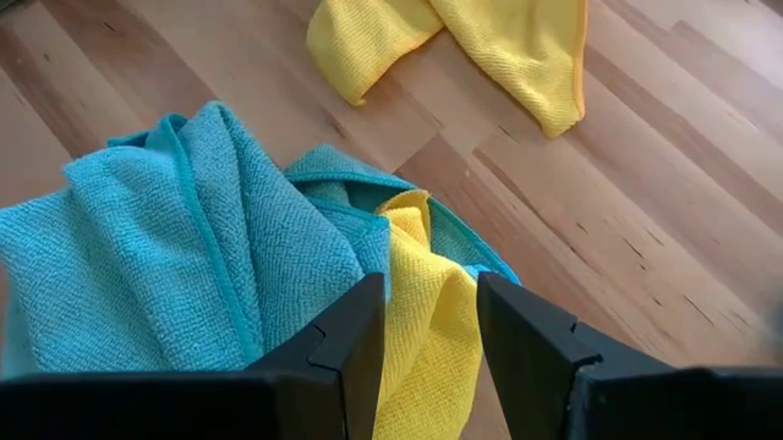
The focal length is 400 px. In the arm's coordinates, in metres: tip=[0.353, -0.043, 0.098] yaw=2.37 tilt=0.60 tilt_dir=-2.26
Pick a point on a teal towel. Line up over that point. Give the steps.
Teal towel: pixel (160, 256)
Spot straight below the gripper: (433, 296)
Gap right in the picture ≈ -0.105 m
Gap up in the picture ≈ 0.013 m
Picture right, in the arm's axes = (cos(yaw), sin(yaw)) = (cos(2.37), sin(2.37)) = (-0.717, 0.697)
Picture up, in the arm's axes = (-sin(yaw), cos(yaw)) = (-0.697, -0.717)
Move = gap right · picture right + gap up · picture up = -0.105 · (-0.717, 0.697) + 0.013 · (-0.697, -0.717) = (0.066, -0.083) m
Goal = tip + move = (0.353, -0.043) + (0.066, -0.083) = (0.419, -0.126) m
Length of the move = √(0.066² + (-0.083)²) = 0.106 m
Lined up to begin with (within 0.02 m)? 0.106 ≥ 0.02, so no
